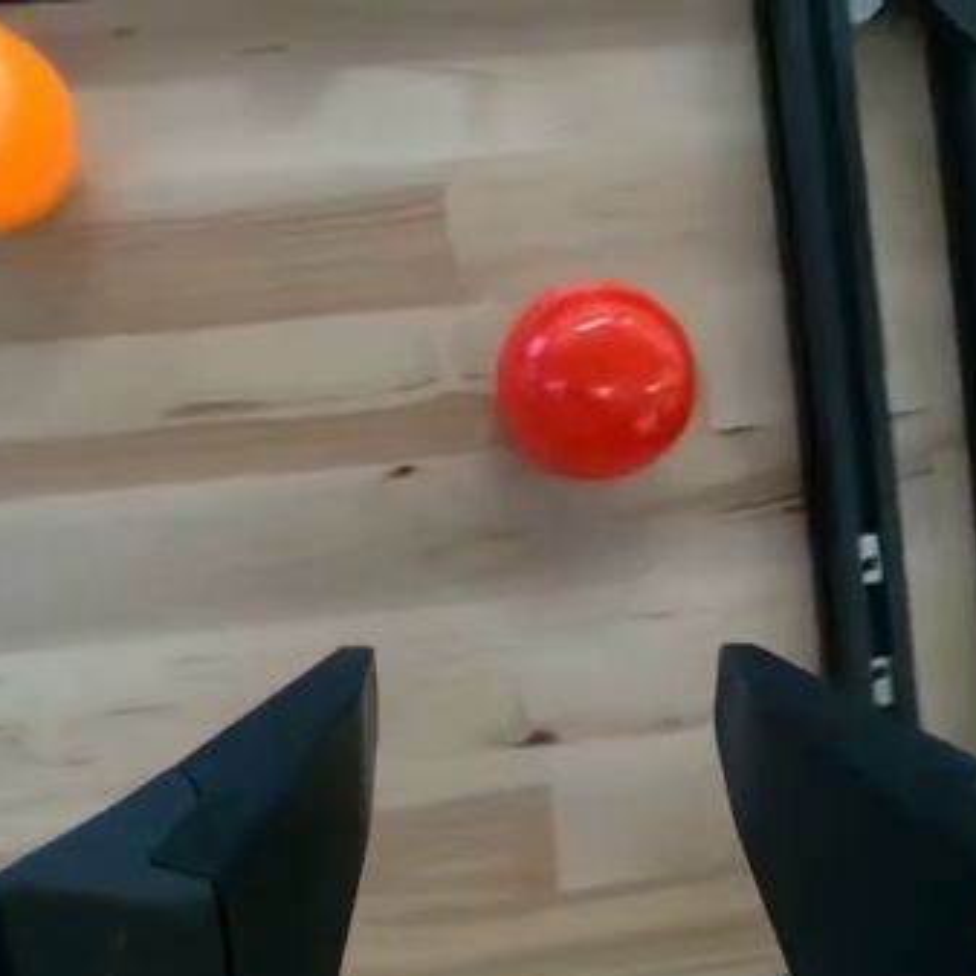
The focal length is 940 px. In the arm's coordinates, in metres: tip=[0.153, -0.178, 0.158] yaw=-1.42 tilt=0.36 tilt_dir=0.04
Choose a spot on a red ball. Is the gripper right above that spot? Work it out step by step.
Red ball: pixel (595, 380)
Spot straight below the gripper: (478, 588)
Gap right in the image ≈ 0.029 m
Gap up in the image ≈ 0.057 m
Image right, in the arm's axes = (cos(yaw), sin(yaw)) = (cos(-1.42), sin(-1.42)) = (0.150, -0.989)
Image up, in the arm's axes = (-sin(yaw), cos(yaw)) = (0.989, 0.150)
Move = gap right × image right + gap up × image up = 0.029 × (0.150, -0.989) + 0.057 × (0.989, 0.150) = (0.061, -0.020) m
Goal = tip + move = (0.153, -0.178) + (0.061, -0.020) = (0.214, -0.198) m
Distance to move = √(0.061² + (-0.020)²) = 0.064 m
Lined up (within 0.02 m)? 0.064 ≥ 0.02, so no
